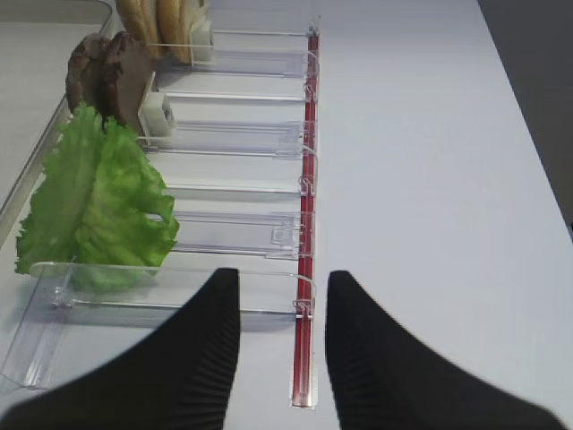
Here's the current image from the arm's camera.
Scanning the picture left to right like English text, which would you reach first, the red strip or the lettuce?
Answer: the lettuce
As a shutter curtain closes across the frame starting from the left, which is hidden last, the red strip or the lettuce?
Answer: the red strip
